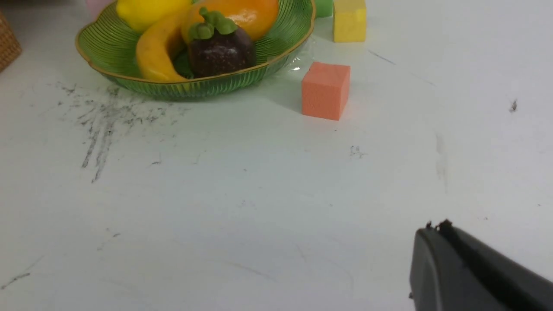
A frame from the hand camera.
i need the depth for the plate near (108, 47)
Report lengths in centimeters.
I'd estimate 41.5 centimeters.
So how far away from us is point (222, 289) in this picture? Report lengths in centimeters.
Close to 23.5 centimeters.
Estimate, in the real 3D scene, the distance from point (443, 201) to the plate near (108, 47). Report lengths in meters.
It's about 0.361 meters.
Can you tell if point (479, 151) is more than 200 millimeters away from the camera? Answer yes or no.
Yes
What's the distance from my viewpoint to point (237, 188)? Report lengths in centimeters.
Depth: 29.3 centimeters.
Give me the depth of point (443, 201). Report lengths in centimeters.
Approximately 27.4 centimeters.
